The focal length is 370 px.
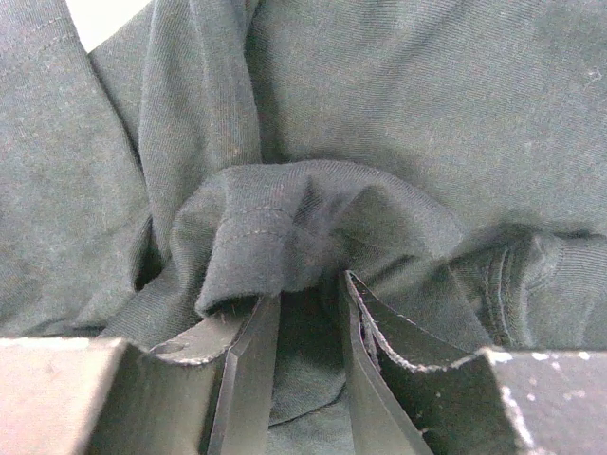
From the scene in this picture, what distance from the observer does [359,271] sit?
0.480 feet

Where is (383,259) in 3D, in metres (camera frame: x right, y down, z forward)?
(0.028, 0.010, 0.145)

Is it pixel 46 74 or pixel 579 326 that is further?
pixel 579 326

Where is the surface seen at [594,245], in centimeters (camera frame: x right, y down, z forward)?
(11.3, 0.5, 14.7)

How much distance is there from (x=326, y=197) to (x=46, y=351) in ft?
0.327

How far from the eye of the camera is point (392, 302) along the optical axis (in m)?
0.151

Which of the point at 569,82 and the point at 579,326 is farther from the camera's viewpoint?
the point at 579,326

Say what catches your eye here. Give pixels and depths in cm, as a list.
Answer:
- black t-shirt (407, 114): 13.3 cm

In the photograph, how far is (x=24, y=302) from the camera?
0.164 metres

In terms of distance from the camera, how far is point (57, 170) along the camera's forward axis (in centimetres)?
14.2

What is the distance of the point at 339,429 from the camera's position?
0.546 feet

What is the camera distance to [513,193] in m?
0.144

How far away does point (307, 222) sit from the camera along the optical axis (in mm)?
127

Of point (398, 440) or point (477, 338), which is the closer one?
point (398, 440)

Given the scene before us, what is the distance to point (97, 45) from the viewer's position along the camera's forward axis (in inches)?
4.92

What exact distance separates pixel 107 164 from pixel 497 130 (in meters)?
0.146

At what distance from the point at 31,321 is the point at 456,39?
0.209 metres

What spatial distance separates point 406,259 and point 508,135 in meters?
0.059
